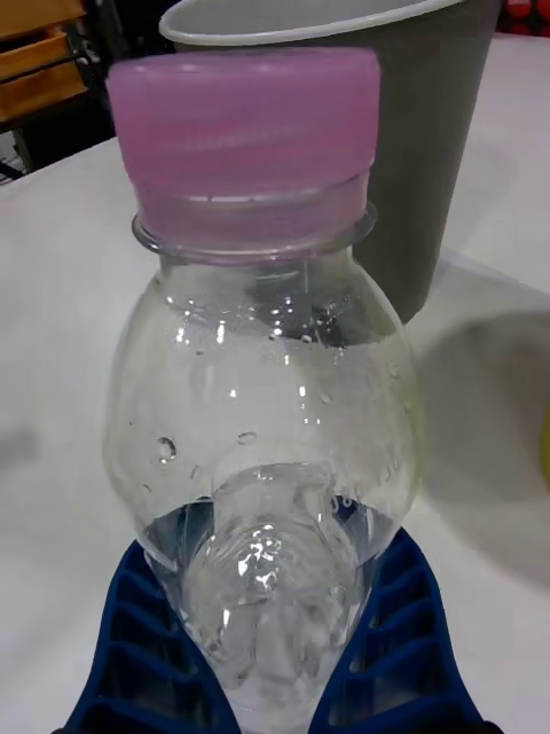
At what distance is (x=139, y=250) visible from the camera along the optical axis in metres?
0.54

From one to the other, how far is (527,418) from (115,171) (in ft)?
2.22

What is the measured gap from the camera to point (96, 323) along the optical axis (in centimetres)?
45.4

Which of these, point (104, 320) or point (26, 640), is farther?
point (104, 320)

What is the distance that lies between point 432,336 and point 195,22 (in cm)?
28.6

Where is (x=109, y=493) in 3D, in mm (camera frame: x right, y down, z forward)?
(-115, 88, 322)

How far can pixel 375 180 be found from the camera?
0.27 meters

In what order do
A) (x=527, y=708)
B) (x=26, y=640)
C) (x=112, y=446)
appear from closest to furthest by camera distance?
(x=527, y=708) → (x=26, y=640) → (x=112, y=446)

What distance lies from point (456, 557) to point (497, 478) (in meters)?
0.06

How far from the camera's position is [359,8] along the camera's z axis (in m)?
0.34

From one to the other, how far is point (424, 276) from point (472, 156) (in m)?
0.30

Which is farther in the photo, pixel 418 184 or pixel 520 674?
pixel 418 184

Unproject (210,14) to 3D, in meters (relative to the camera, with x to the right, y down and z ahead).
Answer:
(-0.042, -0.247, 0.308)

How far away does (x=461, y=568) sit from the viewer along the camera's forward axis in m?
0.25

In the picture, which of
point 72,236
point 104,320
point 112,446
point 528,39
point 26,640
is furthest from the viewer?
point 528,39

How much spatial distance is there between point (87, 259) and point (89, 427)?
264 mm

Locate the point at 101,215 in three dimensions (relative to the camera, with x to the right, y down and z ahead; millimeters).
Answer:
(-231, -213, 614)

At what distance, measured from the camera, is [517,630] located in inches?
9.09

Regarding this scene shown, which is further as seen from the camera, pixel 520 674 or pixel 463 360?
pixel 463 360

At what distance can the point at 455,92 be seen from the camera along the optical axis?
0.818 ft

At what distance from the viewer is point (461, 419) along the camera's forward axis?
318 millimetres

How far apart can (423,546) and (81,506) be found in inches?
9.06

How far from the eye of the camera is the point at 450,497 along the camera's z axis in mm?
282
